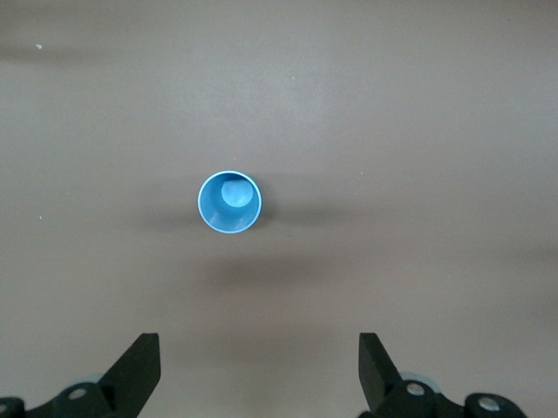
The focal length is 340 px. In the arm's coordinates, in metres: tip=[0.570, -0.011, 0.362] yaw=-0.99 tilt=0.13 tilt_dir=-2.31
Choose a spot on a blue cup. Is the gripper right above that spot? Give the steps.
Blue cup: at (229, 198)
Where the gripper would land: (266, 201)
Offset right in the picture ~ -0.057 m
Offset up in the picture ~ 0.008 m
Picture right, in the arm's axes = (cos(yaw), sin(yaw)) = (cos(-0.99), sin(-0.99)) = (0.549, -0.836)
Picture up, in the arm's axes = (-sin(yaw), cos(yaw)) = (0.836, 0.549)
Move = offset right * picture right + offset up * picture up = -0.057 * (0.549, -0.836) + 0.008 * (0.836, 0.549) = (-0.025, 0.052) m
Target = tip + move = (0.570, -0.011) + (-0.025, 0.052) = (0.545, 0.041) m
Length of the move = sqrt((-0.025)**2 + 0.052**2) = 0.058 m
Lined up (within 0.02 m)? 0.058 >= 0.02, so no
